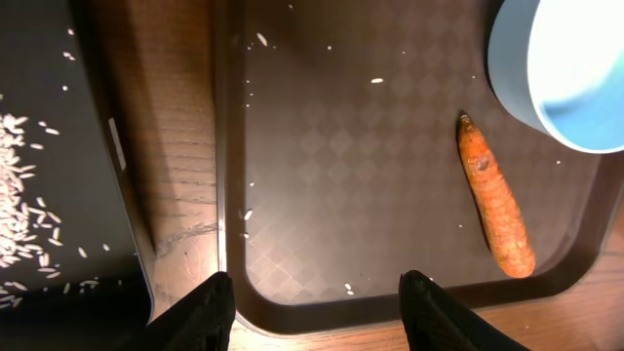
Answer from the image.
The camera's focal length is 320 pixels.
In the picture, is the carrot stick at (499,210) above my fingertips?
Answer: Yes.
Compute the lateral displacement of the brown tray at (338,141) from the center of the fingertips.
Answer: 1.5 cm right.
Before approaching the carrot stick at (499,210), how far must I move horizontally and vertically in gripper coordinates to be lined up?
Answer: 12.3 cm right and 4.0 cm down.
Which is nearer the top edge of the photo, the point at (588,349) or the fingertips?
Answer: The fingertips.
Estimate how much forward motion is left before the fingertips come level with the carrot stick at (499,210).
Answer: 10.7 cm.
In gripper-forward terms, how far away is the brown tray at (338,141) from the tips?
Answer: 10.7 cm.
